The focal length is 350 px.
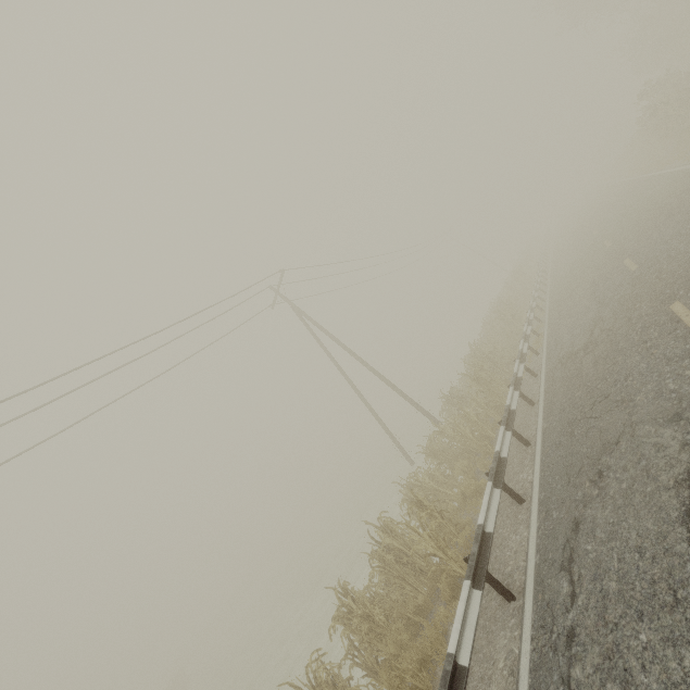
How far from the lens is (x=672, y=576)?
339 centimetres

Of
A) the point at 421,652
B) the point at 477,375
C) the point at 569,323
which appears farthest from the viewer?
the point at 477,375

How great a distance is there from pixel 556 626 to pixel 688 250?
29.0 feet

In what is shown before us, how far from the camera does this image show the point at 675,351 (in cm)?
584

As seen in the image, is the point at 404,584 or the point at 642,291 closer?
the point at 404,584

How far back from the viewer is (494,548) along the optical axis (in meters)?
6.77

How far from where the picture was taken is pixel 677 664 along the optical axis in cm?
288

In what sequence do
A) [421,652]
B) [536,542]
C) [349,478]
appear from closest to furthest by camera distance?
[536,542] → [421,652] → [349,478]

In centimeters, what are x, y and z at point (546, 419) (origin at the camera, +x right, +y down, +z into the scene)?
(489, 182, 844)

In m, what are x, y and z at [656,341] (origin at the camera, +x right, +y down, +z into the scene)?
(5.87, -0.06, 6.53)

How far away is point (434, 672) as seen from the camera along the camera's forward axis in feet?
18.7

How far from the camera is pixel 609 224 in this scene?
60.8 feet

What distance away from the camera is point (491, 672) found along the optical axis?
4.74 metres

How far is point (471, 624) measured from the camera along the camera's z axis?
178 inches

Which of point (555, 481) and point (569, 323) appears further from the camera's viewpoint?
point (569, 323)

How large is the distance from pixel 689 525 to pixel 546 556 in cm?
210

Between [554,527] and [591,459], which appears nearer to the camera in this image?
[554,527]
